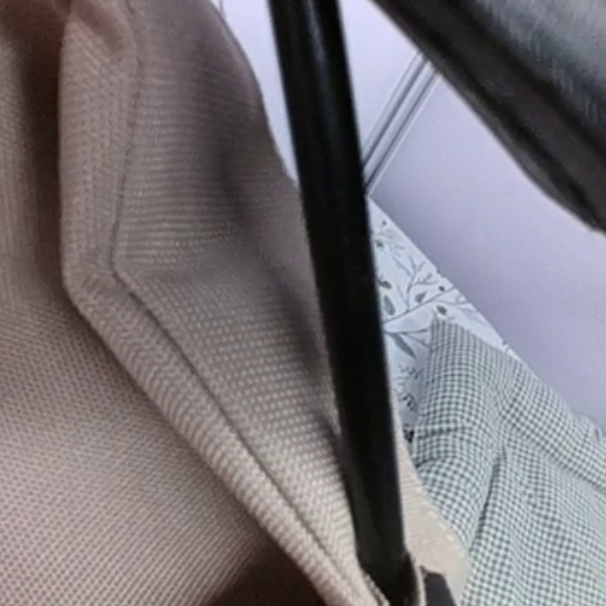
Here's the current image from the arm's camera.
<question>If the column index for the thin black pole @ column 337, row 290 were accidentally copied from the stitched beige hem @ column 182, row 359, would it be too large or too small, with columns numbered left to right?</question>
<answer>too small</answer>
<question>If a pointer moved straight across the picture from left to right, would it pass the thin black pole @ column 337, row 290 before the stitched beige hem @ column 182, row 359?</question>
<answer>no</answer>
